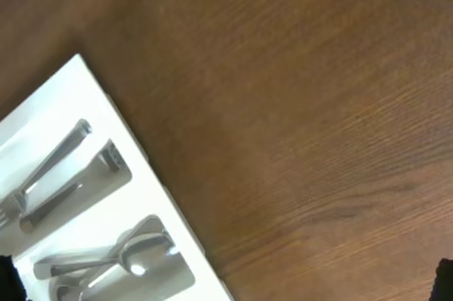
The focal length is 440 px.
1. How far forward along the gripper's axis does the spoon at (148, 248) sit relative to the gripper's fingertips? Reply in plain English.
Approx. 10.1in.
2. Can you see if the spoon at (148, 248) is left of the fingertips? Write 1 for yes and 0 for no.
1
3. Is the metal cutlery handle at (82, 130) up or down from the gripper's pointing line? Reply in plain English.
You'd move down.
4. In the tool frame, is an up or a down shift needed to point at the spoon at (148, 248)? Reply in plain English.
It's down.
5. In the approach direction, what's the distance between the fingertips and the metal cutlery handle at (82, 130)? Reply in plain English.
About 12.3in, forward only.
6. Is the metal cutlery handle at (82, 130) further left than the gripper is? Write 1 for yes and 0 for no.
1
